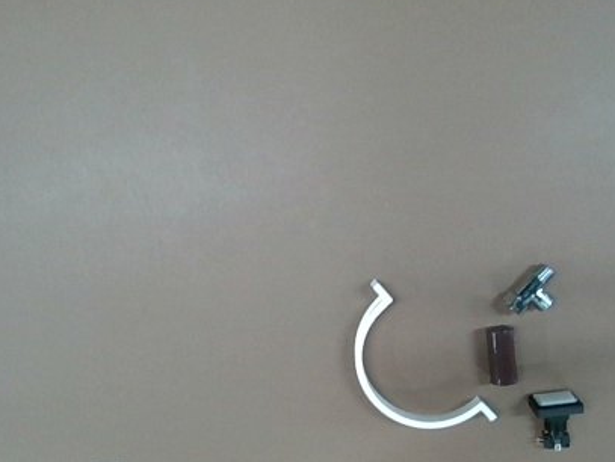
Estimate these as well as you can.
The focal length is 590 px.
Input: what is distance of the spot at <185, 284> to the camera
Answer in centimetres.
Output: 64.8
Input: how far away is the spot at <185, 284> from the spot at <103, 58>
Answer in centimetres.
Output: 25.5
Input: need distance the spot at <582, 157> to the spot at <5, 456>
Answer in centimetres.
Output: 72.6
